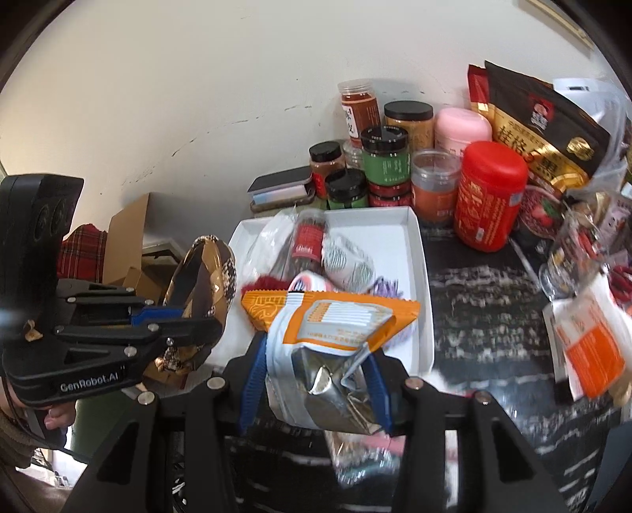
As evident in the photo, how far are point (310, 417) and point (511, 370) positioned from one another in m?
0.278

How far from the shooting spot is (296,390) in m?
0.099

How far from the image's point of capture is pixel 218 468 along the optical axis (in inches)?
1.67

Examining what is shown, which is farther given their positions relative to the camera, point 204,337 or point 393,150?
point 393,150

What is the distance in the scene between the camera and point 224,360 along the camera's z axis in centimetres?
32.5

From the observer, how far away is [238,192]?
0.563 metres

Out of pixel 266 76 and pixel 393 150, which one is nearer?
pixel 393 150

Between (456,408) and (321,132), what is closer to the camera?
(456,408)

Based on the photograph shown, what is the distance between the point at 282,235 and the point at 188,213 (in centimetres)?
44.3

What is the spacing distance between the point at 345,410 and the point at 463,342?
23.7 cm

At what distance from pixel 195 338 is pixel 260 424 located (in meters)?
0.195

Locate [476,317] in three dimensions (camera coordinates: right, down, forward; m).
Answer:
(0.219, 0.059, 0.269)

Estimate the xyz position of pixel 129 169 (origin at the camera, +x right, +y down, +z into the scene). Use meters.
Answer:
(-0.539, -0.305, 0.513)

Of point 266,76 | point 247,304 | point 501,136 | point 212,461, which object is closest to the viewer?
point 212,461

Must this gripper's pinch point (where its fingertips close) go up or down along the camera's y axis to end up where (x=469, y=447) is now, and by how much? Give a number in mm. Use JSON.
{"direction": "down", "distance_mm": 18}

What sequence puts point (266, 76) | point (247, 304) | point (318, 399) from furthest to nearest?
1. point (266, 76)
2. point (247, 304)
3. point (318, 399)

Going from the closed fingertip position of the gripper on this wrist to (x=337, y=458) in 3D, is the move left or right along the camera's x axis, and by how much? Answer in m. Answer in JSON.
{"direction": "right", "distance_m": 0.025}

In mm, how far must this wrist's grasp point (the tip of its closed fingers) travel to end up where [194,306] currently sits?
87

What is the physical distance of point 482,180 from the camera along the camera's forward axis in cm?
23.8

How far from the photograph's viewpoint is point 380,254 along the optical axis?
0.366m

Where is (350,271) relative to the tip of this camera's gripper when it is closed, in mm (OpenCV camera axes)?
(44, -38, 165)

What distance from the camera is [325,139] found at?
42.8 cm

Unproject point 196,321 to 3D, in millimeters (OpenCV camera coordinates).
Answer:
(-75, 31, 140)

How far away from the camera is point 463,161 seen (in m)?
0.267

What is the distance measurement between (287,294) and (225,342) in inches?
10.26

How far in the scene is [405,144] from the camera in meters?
0.289

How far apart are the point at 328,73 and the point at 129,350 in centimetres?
46.3
